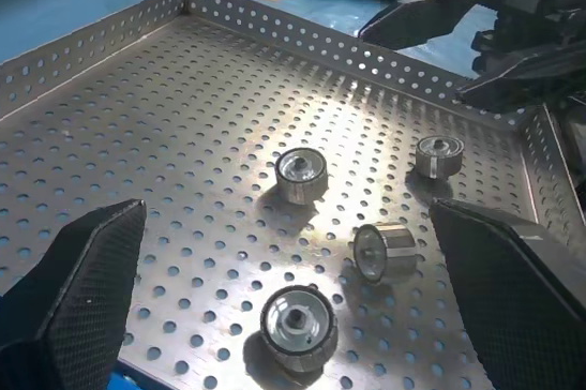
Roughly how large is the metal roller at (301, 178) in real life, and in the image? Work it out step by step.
True size ≈ 3.9 cm
Edge pixels: (301, 148), (301, 204)
Size in the image = 204 - 148 = 56 px
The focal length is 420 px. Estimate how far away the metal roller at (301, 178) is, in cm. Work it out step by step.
Depth = focal length * true size / size in the image = 420 * 3.9 / 56 = 29.2 cm
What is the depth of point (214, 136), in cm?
32.7
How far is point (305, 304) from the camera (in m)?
0.200
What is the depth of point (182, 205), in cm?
26.7
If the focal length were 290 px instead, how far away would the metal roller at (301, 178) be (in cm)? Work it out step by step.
Depth = focal length * true size / size in the image = 290 * 3.9 / 56 = 20.2 cm
